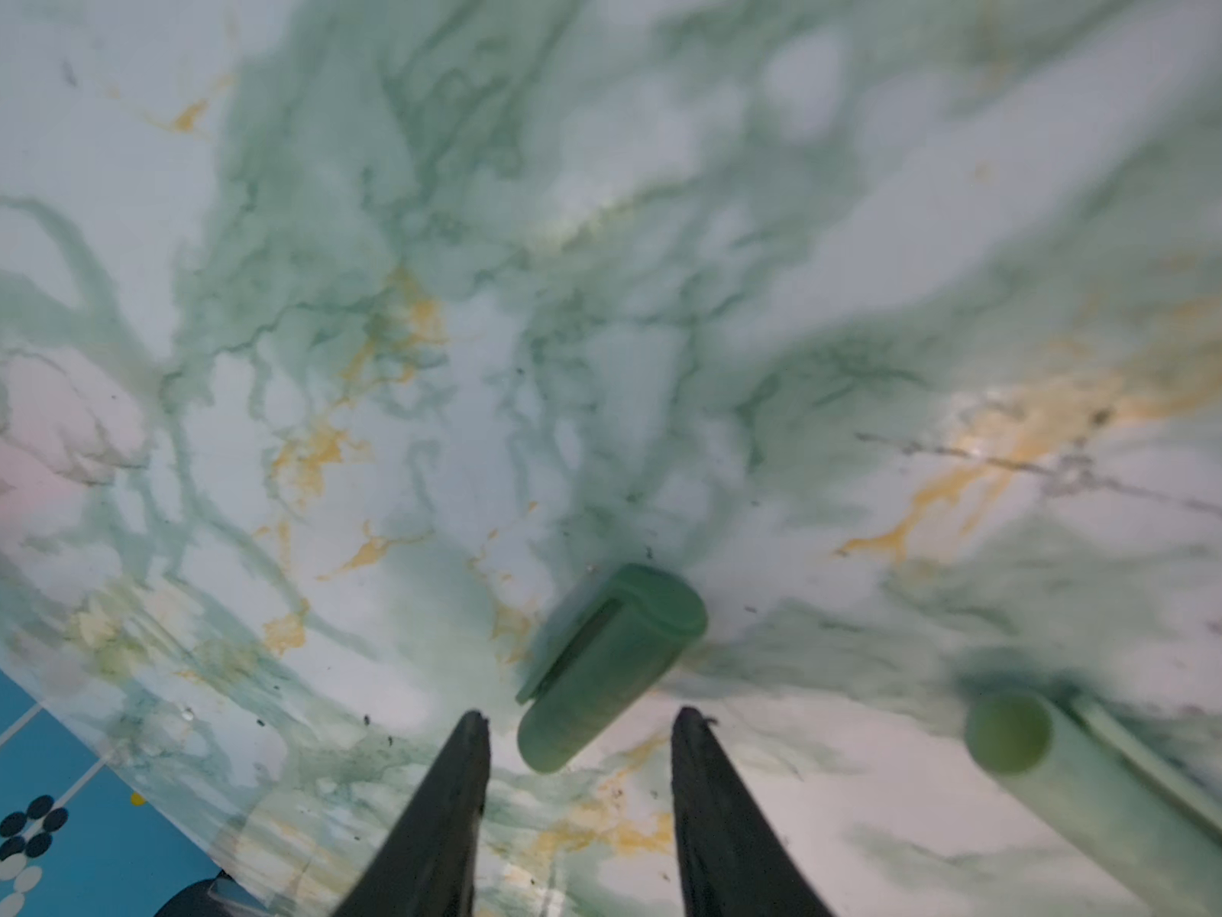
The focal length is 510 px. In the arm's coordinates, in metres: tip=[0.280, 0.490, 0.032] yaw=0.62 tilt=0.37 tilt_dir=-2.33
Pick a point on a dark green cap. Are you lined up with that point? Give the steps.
Dark green cap: pixel (612, 667)
Going straight down, the gripper lands at: (579, 716)
Gap right in the image ~ 0.007 m
Gap up in the image ~ 0.016 m
Image right, in the arm's axes = (cos(yaw), sin(yaw)) = (cos(0.62), sin(0.62)) = (0.814, 0.581)
Image up, in the arm's axes = (-sin(yaw), cos(yaw)) = (-0.581, 0.814)
Move = gap right * image right + gap up * image up = 0.007 * (0.814, 0.581) + 0.016 * (-0.581, 0.814) = (-0.004, 0.017) m
Target = tip + move = (0.280, 0.490) + (-0.004, 0.017) = (0.276, 0.507) m
Length of the move = sqrt((-0.004)**2 + 0.017**2) = 0.017 m
Lined up (within 0.02 m)? 0.017 < 0.02, so yes
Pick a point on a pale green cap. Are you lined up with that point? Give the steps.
Pale green cap: pixel (1072, 763)
Going straight down, the gripper lands at: (579, 716)
Gap right in the image ~ 0.069 m
Gap up in the image ~ 0.022 m, after correcting for the viewing angle (in raw pixels, the point is below the landing spot)
Image right, in the arm's axes = (cos(yaw), sin(yaw)) = (cos(0.62), sin(0.62)) = (0.814, 0.581)
Image up, in the arm's axes = (-sin(yaw), cos(yaw)) = (-0.581, 0.814)
Move = gap right * image right + gap up * image up = 0.069 * (0.814, 0.581) + 0.022 * (-0.581, 0.814) = (0.043, 0.058) m
Target = tip + move = (0.280, 0.490) + (0.043, 0.058) = (0.323, 0.548) m
Length of the move = sqrt(0.043**2 + 0.058**2) = 0.072 m
Lined up (within 0.02 m)? 0.072 >= 0.02, so no
